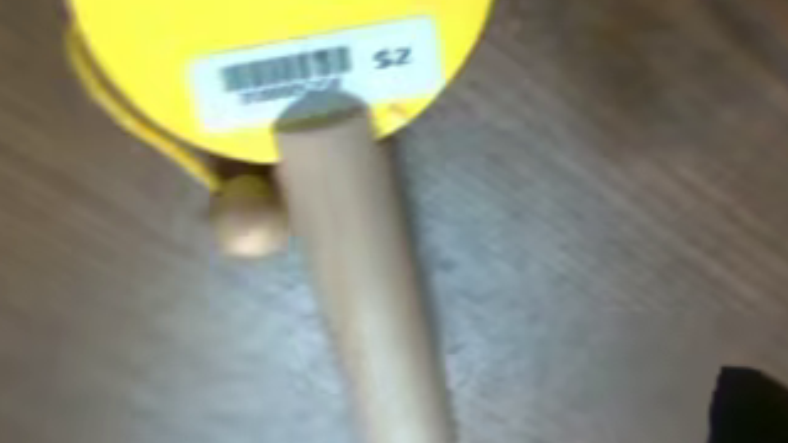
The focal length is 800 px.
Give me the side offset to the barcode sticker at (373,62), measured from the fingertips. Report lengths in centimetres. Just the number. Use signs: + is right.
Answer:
1.1
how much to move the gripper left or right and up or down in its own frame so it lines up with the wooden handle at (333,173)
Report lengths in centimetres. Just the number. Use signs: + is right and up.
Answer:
0.7, 2.3
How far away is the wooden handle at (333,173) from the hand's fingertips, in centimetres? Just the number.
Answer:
3.0
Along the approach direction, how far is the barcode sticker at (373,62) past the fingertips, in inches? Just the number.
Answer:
0.8
